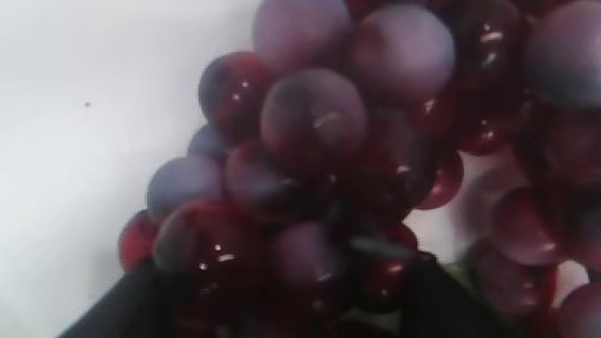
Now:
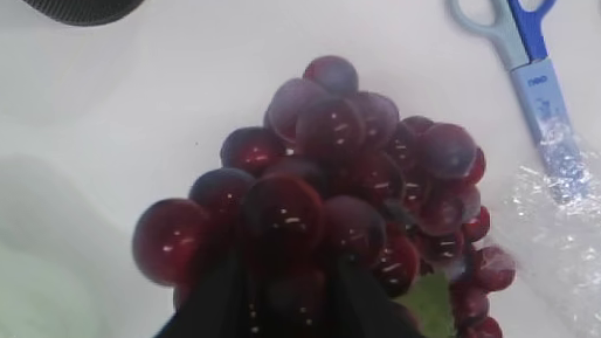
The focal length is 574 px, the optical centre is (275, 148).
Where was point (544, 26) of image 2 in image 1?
out of view
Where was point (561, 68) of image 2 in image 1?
out of view
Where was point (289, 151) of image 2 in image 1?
moved
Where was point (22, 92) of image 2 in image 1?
out of view
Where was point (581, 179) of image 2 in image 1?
out of view
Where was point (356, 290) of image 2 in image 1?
on the gripper
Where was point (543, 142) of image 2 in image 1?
out of view
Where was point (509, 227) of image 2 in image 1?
out of view
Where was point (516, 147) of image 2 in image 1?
out of view
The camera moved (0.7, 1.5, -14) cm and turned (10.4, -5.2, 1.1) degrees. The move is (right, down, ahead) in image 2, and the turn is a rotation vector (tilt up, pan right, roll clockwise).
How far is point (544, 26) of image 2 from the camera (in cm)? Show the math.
Same point in image 1: out of view, so can't triangulate
Depth by eye: about 28.2 cm
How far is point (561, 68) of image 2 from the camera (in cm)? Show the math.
Same point in image 1: out of view, so can't triangulate
Depth by eye: about 28.0 cm
